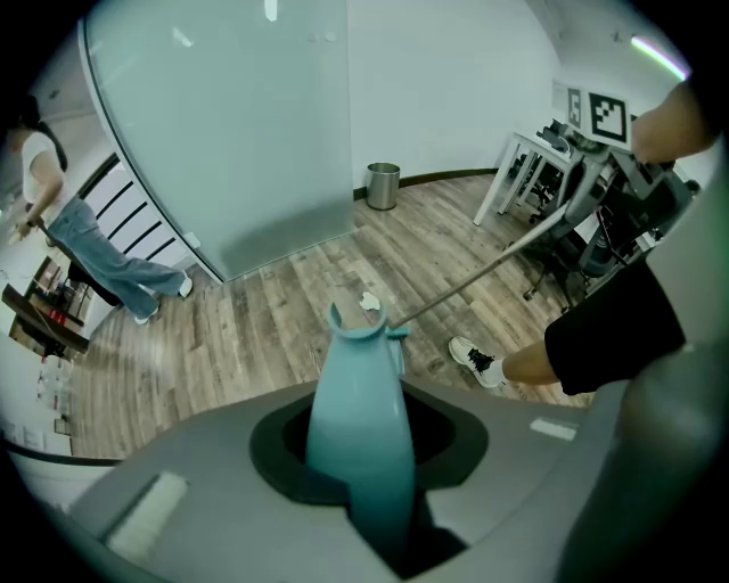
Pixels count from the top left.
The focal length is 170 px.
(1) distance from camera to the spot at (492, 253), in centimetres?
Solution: 101.6 centimetres.
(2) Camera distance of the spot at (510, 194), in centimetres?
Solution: 117.0 centimetres.
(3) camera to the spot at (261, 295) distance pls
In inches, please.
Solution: 32.8 inches.
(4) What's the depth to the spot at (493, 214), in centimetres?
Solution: 129.1 centimetres.
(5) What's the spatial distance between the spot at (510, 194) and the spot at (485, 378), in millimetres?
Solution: 1643 millimetres.
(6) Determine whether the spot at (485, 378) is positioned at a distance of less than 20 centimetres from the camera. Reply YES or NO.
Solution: NO.
